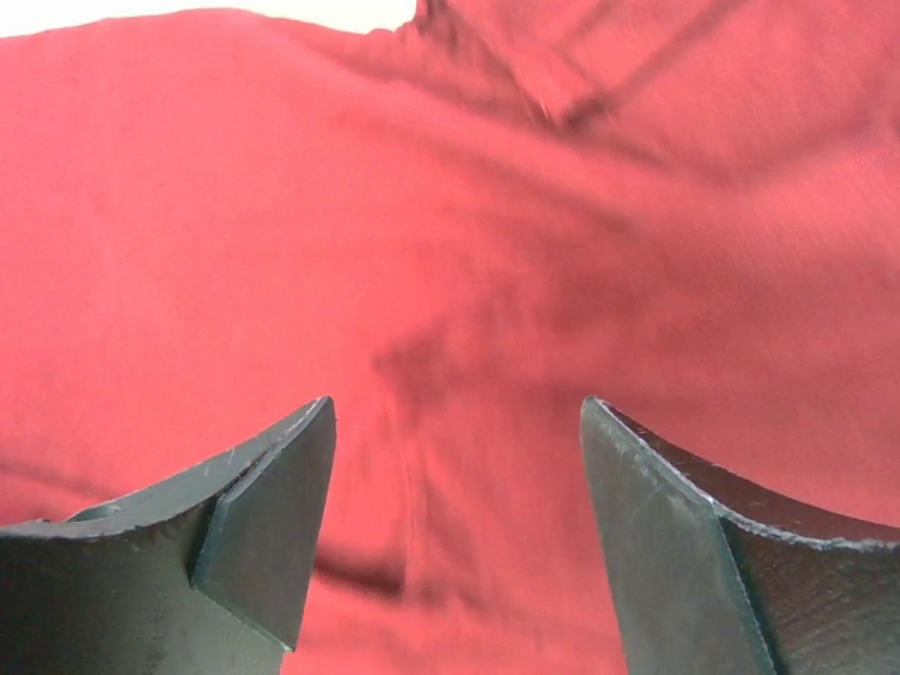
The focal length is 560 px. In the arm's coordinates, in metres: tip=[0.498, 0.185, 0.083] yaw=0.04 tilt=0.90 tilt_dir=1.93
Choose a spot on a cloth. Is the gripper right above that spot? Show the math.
Cloth: at (483, 217)
Going straight down, the gripper lands at: (523, 387)
Offset right in the image ~ -0.014 m
Offset up in the image ~ 0.065 m
Image right, in the arm's axes = (cos(yaw), sin(yaw)) = (cos(0.04), sin(0.04)) = (0.999, 0.040)
Image up, in the arm's axes = (-sin(yaw), cos(yaw)) = (-0.040, 0.999)
Move = offset right * image right + offset up * image up = -0.014 * (0.999, 0.040) + 0.065 * (-0.040, 0.999) = (-0.017, 0.064) m
Goal = tip + move = (0.498, 0.185) + (-0.017, 0.064) = (0.481, 0.249) m
Length of the move = sqrt((-0.017)**2 + 0.064**2) = 0.066 m
Lined up (within 0.02 m)? 0.066 >= 0.02, so no
